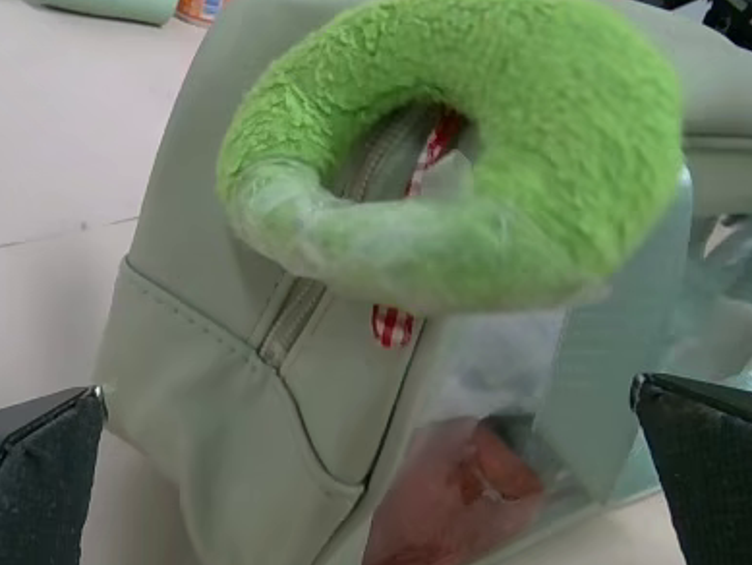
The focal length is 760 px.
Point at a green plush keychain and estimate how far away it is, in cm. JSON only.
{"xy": [571, 99], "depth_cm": 10.0}
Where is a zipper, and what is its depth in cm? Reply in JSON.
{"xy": [275, 341], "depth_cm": 15.1}
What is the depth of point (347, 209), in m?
0.113
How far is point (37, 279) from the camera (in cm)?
30.0
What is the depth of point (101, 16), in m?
0.619
